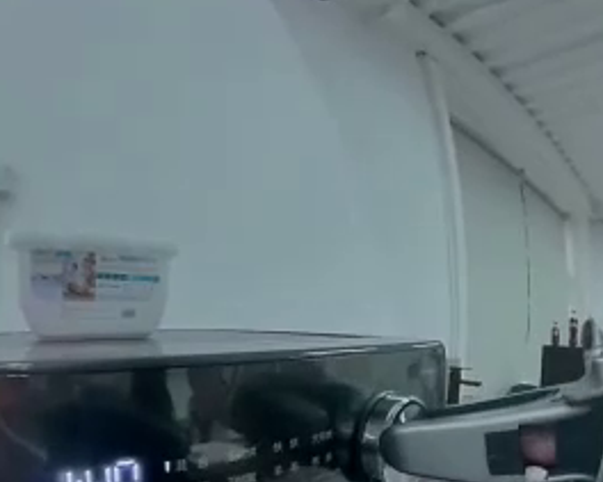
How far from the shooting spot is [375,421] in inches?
7.59

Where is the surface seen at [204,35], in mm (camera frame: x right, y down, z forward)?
(-291, -736, 1166)

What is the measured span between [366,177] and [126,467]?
147.9 centimetres

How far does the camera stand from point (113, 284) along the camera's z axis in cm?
27.8

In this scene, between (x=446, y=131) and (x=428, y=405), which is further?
(x=446, y=131)

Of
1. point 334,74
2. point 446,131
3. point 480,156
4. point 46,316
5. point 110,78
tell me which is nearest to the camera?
point 46,316

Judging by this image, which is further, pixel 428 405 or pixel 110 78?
pixel 110 78

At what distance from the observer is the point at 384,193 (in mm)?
1559

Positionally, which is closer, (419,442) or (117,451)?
(117,451)

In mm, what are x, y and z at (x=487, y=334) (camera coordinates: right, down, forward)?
(1278, 558, 2293)

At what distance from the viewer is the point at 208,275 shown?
0.978m

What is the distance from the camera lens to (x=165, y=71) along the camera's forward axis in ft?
3.407

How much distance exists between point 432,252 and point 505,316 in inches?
51.24

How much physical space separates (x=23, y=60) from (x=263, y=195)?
83.3 centimetres

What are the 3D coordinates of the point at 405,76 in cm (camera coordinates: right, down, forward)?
(57.4, -88.0, 193.0)

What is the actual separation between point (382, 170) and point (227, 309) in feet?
3.147

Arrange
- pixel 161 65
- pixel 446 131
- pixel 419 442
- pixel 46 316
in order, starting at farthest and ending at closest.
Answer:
1. pixel 446 131
2. pixel 161 65
3. pixel 46 316
4. pixel 419 442

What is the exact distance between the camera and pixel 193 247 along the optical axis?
3.165ft

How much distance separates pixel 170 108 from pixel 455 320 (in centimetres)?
157.4

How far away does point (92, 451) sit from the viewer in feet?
0.313

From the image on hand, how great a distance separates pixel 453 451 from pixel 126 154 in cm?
99.9

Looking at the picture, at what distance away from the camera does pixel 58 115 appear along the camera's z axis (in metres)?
0.805

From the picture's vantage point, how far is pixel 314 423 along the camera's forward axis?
0.554 ft
